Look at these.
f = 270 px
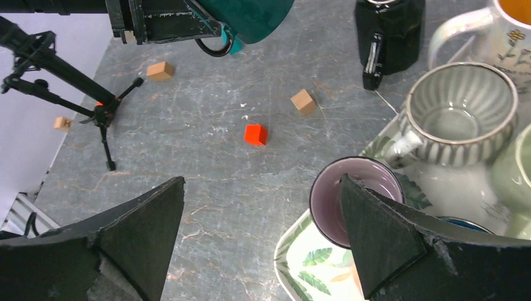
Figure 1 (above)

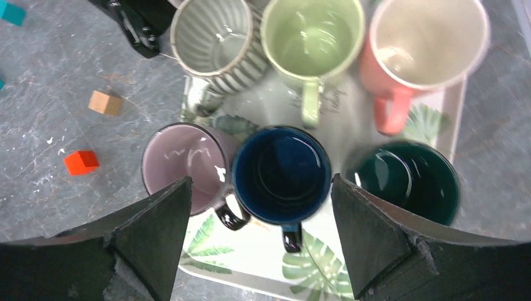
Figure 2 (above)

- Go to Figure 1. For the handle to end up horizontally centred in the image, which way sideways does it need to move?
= left
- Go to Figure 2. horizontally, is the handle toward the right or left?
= right
